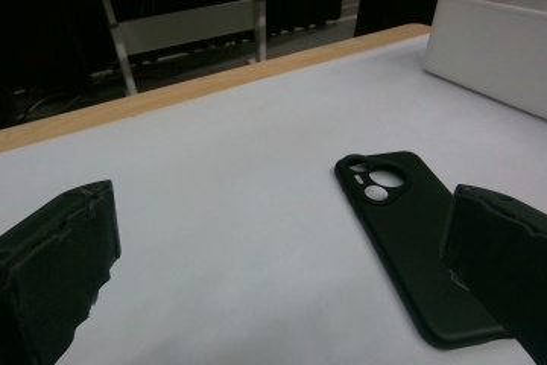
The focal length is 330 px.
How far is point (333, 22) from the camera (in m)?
2.561
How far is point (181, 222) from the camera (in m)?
0.251
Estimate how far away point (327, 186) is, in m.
0.276
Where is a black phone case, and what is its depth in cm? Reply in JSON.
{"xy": [401, 219], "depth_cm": 23.3}
